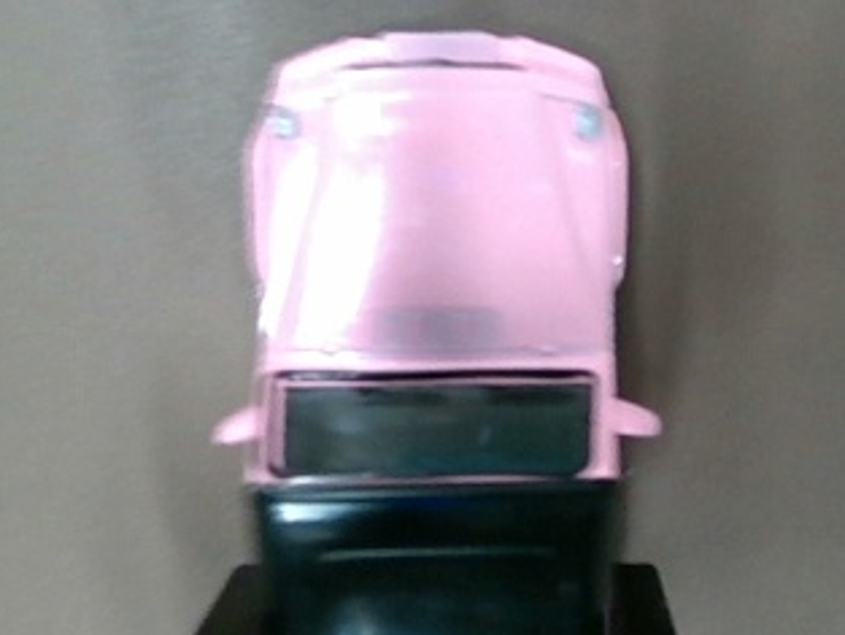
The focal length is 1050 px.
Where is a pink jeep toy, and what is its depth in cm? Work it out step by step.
Location: (438, 174)
Edge pixels: (429, 33), (436, 476)
Span in pixels = sqrt((436 - 429)^2 + (476 - 33)^2) = 443 px
Physical span ≈ 5.8 cm
Depth = focal length * physical span / span in pixels = 1050 * 5.8 / 443 = 13.7 cm
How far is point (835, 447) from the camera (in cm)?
17.1
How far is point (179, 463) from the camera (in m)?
0.171
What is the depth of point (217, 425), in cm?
16.9
